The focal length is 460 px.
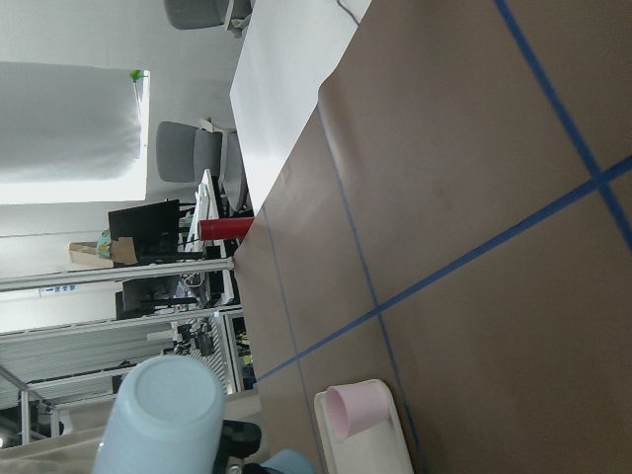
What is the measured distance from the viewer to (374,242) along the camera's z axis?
27.87 inches

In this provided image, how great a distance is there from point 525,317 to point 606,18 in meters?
0.27

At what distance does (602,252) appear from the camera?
0.38m

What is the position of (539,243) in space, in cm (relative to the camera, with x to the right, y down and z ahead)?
(21.3, 0.8, 43.7)

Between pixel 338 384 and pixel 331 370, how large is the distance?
3.3 cm

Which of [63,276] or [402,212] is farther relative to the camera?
[63,276]

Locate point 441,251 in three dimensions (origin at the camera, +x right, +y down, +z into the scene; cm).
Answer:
(15.5, 2.0, 56.6)

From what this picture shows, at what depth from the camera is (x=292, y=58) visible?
119.9 centimetres

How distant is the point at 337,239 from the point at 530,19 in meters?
0.48

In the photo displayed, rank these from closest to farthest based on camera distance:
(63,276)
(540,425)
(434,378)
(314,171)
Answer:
(540,425)
(434,378)
(314,171)
(63,276)

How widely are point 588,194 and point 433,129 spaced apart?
21.8cm

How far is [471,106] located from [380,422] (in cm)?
47.0

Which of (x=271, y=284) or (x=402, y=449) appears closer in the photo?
(x=402, y=449)

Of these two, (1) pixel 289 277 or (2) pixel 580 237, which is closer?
(2) pixel 580 237

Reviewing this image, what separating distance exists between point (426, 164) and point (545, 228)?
0.19 meters

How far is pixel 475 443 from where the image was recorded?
538 millimetres

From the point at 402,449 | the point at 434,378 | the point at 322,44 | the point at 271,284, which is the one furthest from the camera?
the point at 271,284

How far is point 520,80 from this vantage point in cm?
44.1

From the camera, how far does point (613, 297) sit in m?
0.38

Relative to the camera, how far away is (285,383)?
1.14 metres

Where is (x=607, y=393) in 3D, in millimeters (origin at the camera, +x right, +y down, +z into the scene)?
(246, 134, 385)

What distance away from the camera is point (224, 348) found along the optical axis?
1974 mm

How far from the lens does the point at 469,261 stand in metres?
0.52
